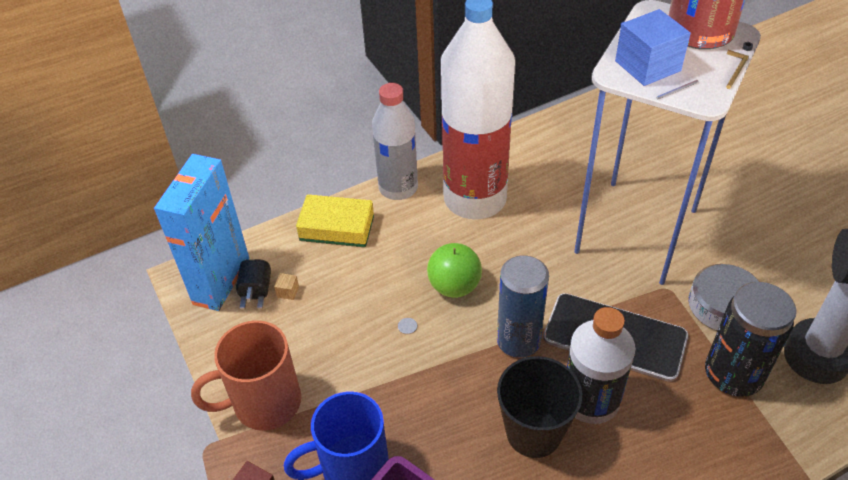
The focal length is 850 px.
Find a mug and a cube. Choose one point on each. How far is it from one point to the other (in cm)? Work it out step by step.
Mug: at (252, 361), depth ≈ 98.0 cm
Cube: at (286, 286), depth ≈ 106.4 cm
Gap in the image plane ≈ 8.6 cm
Depth gap = 106.4 − 98.0 = 8.4 cm
Straight-line distance = √(gap in the image plane² + depth gap²) = √(8.6² + 8.4²) = 12.0 cm
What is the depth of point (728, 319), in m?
0.900
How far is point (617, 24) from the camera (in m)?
2.257
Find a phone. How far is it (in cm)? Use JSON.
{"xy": [646, 332], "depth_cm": 101.8}
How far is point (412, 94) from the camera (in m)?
2.273
